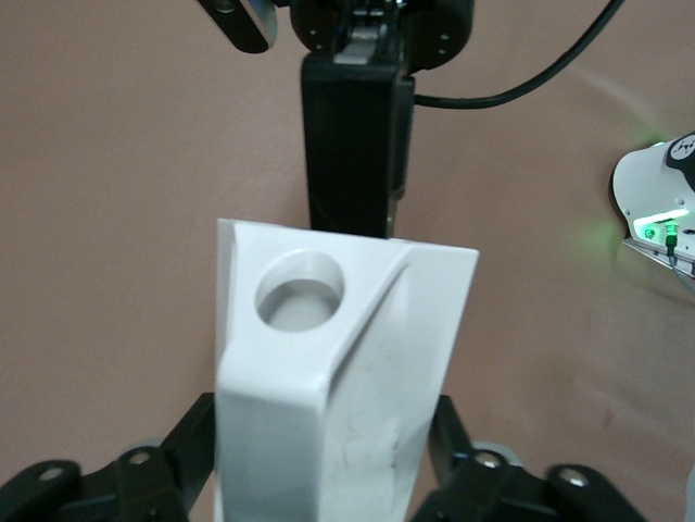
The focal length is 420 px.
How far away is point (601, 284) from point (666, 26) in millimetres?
528

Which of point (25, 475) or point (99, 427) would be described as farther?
point (99, 427)

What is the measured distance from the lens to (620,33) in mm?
754

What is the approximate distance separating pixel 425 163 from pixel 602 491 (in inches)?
22.15

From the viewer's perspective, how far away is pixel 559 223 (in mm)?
656

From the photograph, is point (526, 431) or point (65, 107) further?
point (526, 431)

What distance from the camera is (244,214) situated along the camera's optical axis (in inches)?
21.53

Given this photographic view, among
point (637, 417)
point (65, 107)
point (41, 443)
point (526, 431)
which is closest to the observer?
point (41, 443)

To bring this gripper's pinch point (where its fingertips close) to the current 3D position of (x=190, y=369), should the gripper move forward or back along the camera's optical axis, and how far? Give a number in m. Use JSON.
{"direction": "forward", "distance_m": 0.338}

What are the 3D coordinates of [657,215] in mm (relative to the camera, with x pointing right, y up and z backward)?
(468, 76, -637)

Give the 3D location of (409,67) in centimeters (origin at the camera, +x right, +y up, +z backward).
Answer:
(2.7, 8.9, -18.9)

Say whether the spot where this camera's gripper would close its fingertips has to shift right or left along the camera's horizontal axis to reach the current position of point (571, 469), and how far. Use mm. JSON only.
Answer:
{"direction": "right", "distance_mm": 65}

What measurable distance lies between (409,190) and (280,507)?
0.534 m

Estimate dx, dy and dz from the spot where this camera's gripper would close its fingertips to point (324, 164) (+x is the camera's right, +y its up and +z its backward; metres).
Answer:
(-0.001, 0.103, -0.006)

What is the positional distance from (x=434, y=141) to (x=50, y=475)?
612 mm

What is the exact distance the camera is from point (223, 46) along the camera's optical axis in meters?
0.579

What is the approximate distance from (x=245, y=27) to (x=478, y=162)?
1.706 ft

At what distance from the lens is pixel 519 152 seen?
2.167 feet

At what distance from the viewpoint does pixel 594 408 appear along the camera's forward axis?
0.618 m

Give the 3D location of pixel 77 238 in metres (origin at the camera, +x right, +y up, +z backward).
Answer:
(-0.325, 0.032, -0.497)

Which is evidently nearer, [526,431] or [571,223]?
[526,431]

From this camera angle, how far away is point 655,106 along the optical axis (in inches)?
29.26

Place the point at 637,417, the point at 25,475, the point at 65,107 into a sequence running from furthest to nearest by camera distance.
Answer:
the point at 637,417, the point at 65,107, the point at 25,475

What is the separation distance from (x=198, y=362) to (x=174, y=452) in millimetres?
417

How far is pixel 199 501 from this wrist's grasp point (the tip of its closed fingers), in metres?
0.415

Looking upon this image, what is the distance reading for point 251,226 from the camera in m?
0.116

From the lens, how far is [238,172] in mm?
554
